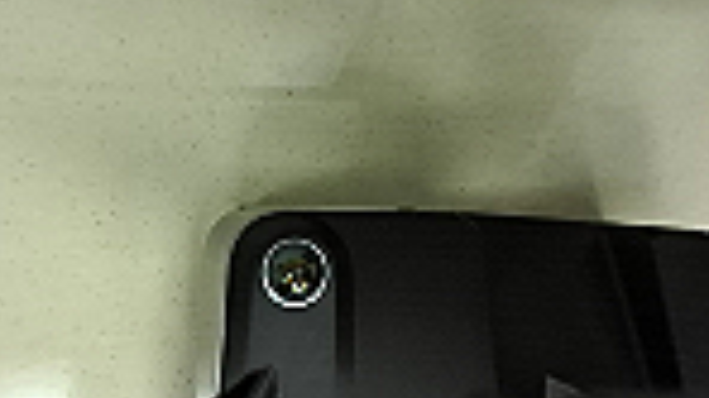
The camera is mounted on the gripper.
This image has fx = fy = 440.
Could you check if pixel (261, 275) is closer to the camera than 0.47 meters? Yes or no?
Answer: yes
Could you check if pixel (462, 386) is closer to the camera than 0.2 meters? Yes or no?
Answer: no
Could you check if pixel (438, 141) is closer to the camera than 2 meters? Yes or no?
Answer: yes
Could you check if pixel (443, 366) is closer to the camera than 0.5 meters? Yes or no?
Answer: yes
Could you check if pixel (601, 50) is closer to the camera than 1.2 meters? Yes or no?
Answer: yes
